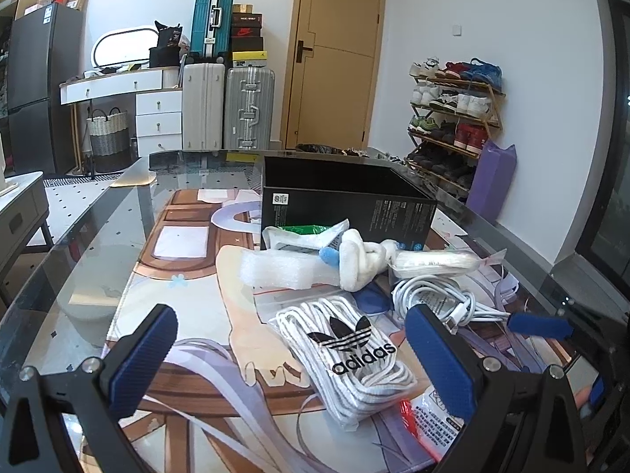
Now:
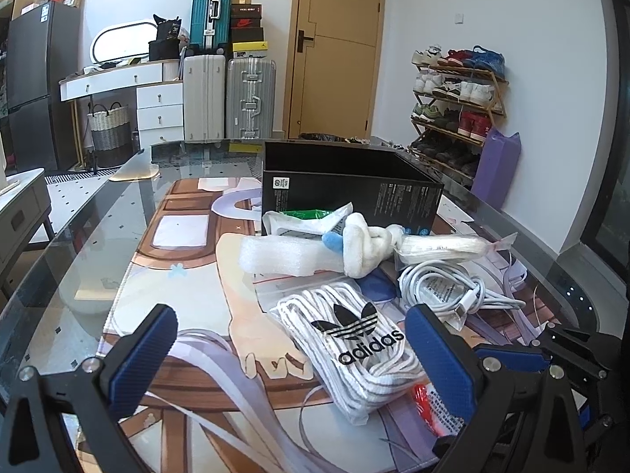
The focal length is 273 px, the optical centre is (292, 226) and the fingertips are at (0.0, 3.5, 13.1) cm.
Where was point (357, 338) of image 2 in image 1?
[351, 350]
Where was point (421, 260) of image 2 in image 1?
[414, 275]
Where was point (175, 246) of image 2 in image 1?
[176, 256]
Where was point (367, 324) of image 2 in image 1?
[361, 337]
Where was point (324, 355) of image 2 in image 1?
[319, 365]
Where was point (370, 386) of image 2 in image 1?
[361, 396]
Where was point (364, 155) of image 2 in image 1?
[360, 171]
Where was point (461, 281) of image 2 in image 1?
[453, 294]
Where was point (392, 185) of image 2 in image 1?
[387, 201]
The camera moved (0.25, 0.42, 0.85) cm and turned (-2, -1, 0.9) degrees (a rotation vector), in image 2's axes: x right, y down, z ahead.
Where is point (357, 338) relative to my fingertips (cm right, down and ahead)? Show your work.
Same point in image 1: (351, 350)
Lens distortion: too large to triangulate
Depth ≈ 14.0 cm
Right of the camera ≈ 3.7 cm
Down from the camera ≈ 6.2 cm
Offset = (right, down, depth) − fingertips = (3.7, 6.2, 14.0) − (0.0, 3.5, 13.1) = (3.7, 2.7, 0.9) cm
Between the fingers? no
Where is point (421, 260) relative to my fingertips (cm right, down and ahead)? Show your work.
Same point in image 1: (414, 275)
Lens distortion: small
Without the rotation = (414, 275) rotated by (2, 1, -0.9) degrees = (420, 264)
Disparity in y = 264 − 260 = 4 px, too small to triangulate
Depth ≈ 18.4 cm
Right of the camera ≈ 9.5 cm
Down from the camera ≈ 2.5 cm
Offset = (right, down, depth) − fingertips = (9.5, 2.5, 18.4) − (0.0, 3.5, 13.1) = (9.5, -1.0, 5.3) cm
Between the fingers? no
